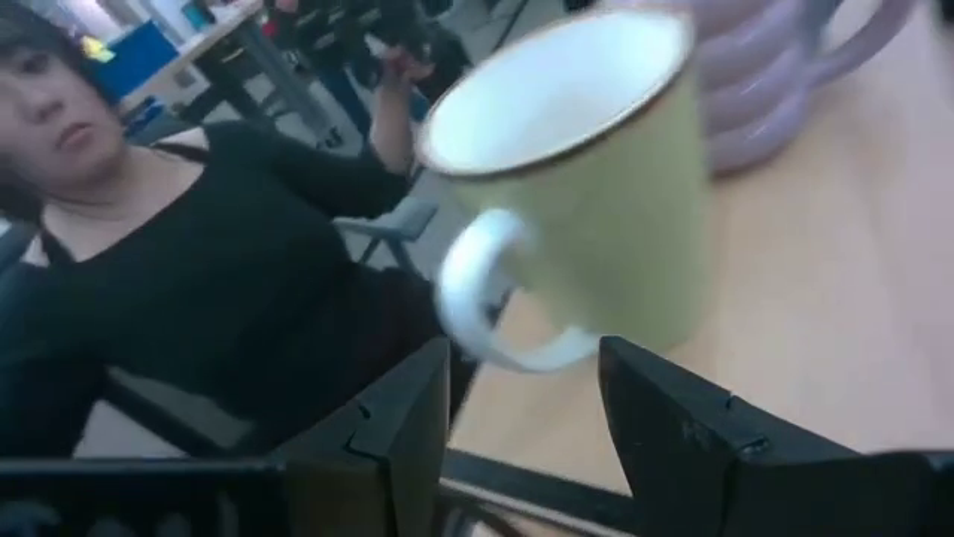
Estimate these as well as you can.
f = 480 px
- What about the cream mug at (614,225), within 10 cm of the jaw tips?
- yes
